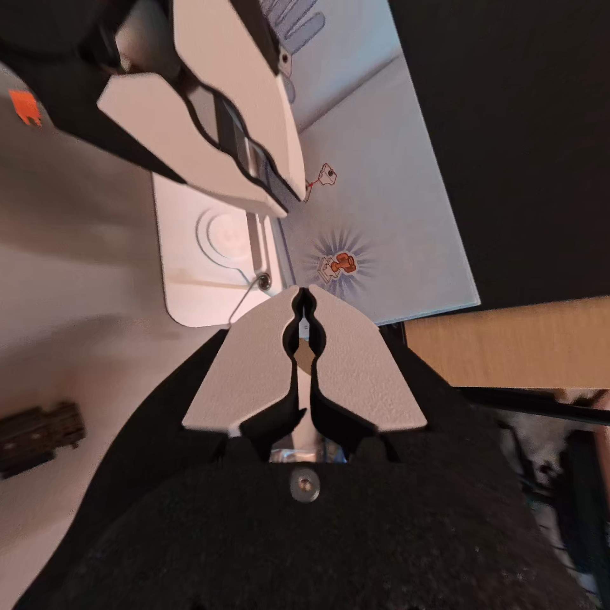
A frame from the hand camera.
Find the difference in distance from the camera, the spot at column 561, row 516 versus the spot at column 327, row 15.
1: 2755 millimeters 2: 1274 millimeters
2
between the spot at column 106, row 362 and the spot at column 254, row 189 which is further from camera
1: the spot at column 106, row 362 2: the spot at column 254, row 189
1
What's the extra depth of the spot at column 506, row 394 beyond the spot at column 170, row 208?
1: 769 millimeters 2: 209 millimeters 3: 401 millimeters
1
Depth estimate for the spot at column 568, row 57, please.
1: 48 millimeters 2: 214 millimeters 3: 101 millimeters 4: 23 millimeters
3
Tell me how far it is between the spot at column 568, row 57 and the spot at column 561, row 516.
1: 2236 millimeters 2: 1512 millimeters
1
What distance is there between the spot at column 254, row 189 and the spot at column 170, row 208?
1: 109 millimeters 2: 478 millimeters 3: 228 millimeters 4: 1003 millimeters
3
